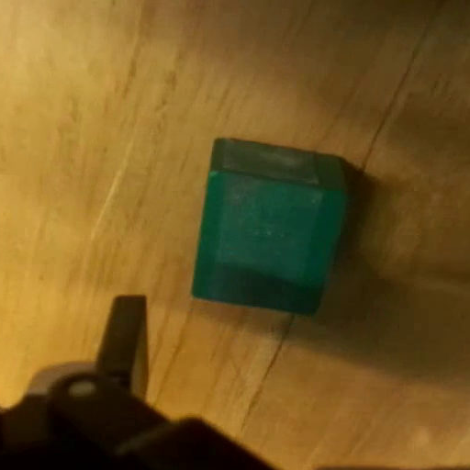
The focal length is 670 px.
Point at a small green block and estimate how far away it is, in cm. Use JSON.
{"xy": [275, 193], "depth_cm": 16.7}
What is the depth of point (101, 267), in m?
0.22
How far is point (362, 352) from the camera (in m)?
0.23
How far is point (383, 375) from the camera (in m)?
0.23
